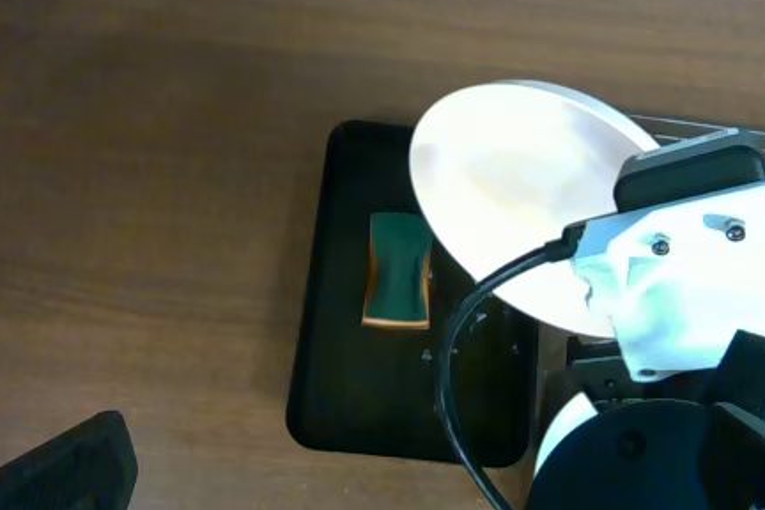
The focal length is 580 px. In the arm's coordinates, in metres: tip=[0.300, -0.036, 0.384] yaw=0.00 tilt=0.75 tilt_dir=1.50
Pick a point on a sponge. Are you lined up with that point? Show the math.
Sponge: at (397, 307)
Spot straight below the gripper: (385, 412)
Gap right in the picture: about 0.007 m
Gap up in the picture: about 0.084 m
Picture right, in the arm's axes = (cos(yaw), sin(yaw)) = (cos(0.00), sin(0.00)) = (1.000, 0.000)
Picture up, in the arm's axes = (-sin(yaw), cos(yaw)) = (0.000, 1.000)
Move = gap right * picture right + gap up * picture up = 0.007 * (1.000, 0.000) + 0.084 * (0.000, 1.000) = (0.007, 0.084) m
Goal = tip + move = (0.300, -0.036) + (0.007, 0.084) = (0.307, 0.048) m
Length of the move = sqrt(0.007^2 + 0.084^2) = 0.084 m
Lined up (within 0.02 m)? 0.084 >= 0.02, so no
